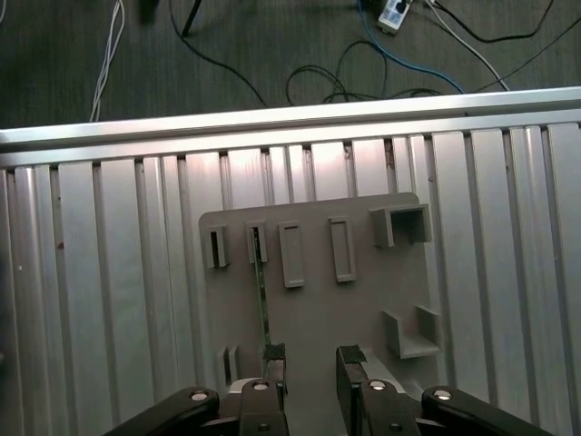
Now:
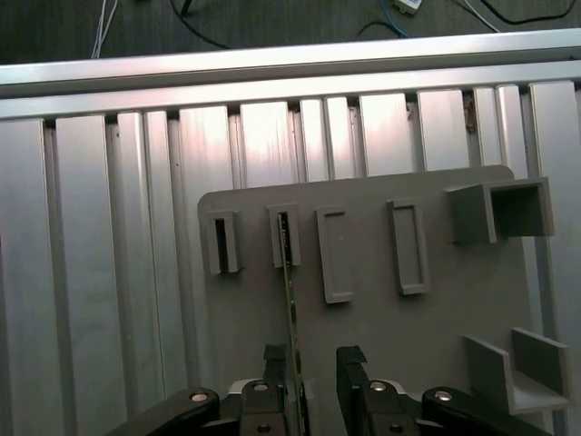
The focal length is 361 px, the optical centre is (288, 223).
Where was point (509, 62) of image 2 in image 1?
[418, 118]
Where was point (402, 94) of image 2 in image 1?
[341, 142]
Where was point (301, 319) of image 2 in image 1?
[269, 298]
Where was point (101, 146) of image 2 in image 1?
[132, 180]
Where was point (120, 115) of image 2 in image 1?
[145, 159]
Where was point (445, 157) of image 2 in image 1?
[371, 186]
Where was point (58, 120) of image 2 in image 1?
[102, 162]
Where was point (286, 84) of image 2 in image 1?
[260, 135]
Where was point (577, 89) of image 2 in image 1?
[466, 137]
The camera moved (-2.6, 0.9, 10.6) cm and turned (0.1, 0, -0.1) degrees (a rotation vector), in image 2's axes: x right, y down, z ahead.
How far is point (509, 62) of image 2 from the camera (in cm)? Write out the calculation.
In image 1: (418, 118)
Lens distortion: small
Without the rotation = (418, 118) rotated by (-0.1, 0, 0.1) degrees = (418, 119)
Shift in x = 418 − 509 = -91 px
Pixels from centre = 418 − 288 = 130 px
Depth = (focal length × move right − pixels from centre × move ahead) ÷ shift = (361 × (-2.6) − 130 × 10.6) ÷ (-91) = (-938.6 − 1378) ÷ (-91) = -2316.6 ÷ (-91) = 25.5 cm
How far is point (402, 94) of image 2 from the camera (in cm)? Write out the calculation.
In image 1: (341, 142)
Lens distortion: small
Without the rotation = (341, 142) rotated by (-0.1, 0, 0.1) degrees = (341, 143)
Shift in x = 341 − 402 = -61 px
Pixels from centre = 341 − 288 = 53 px
Depth = (focal length × move right − pixels from centre × move ahead) ÷ shift = (361 × (-2.6) − 53 × 10.6) ÷ (-61) = (-938.6 − 561.8) ÷ (-61) = -1500.4 ÷ (-61) = 24.6 cm
